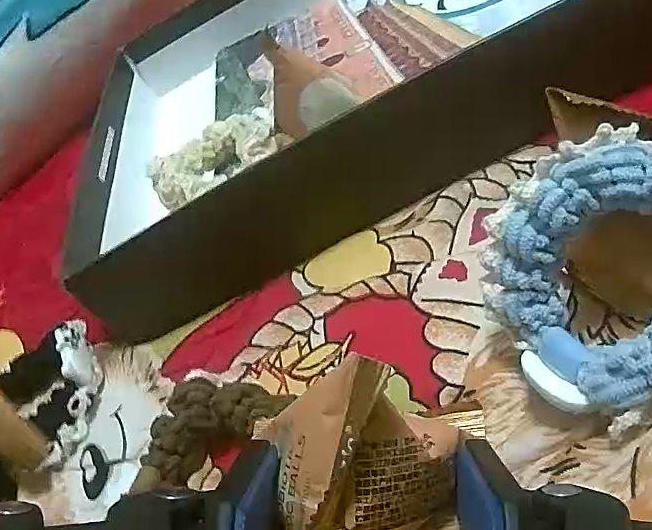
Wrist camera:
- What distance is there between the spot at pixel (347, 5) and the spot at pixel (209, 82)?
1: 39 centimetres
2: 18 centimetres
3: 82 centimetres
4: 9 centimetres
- 4
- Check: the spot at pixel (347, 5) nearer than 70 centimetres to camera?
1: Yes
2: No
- 1
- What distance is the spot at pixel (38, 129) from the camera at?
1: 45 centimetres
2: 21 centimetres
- 1
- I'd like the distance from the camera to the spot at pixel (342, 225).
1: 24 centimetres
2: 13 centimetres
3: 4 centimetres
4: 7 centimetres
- 1
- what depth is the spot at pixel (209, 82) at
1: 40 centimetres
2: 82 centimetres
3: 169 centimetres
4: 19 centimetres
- 1
